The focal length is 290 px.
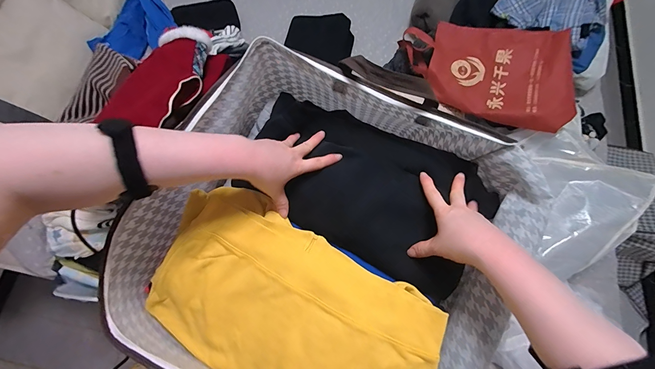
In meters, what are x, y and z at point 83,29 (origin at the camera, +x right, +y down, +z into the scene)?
(-0.930, -0.589, 1.090)

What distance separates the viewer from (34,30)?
102.0 centimetres

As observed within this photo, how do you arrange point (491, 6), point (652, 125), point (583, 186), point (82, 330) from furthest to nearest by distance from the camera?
point (652, 125) → point (82, 330) → point (491, 6) → point (583, 186)

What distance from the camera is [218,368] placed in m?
0.398

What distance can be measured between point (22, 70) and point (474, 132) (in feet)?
5.095

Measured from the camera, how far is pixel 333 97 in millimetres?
552

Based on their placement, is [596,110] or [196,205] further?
[596,110]

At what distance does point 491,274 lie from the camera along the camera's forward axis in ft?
0.939

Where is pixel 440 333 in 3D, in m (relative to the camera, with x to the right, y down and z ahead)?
(0.137, 0.180, 0.347)

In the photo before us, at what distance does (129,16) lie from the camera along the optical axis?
1.127 metres

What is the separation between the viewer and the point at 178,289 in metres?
0.417

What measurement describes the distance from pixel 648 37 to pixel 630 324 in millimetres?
1579

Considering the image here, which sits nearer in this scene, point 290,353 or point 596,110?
point 290,353

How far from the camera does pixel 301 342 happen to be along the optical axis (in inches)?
14.24

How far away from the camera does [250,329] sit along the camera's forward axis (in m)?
0.386

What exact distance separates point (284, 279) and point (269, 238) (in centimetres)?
6.5

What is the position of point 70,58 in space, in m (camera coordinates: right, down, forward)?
(-1.007, -0.494, 1.120)

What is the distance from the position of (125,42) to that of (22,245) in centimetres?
80.8

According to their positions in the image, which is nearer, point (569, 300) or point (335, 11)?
point (569, 300)

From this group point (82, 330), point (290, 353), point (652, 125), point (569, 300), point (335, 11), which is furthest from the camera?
point (652, 125)

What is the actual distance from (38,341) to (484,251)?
1.971 metres

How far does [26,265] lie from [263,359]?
1.004 metres

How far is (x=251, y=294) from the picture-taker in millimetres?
403
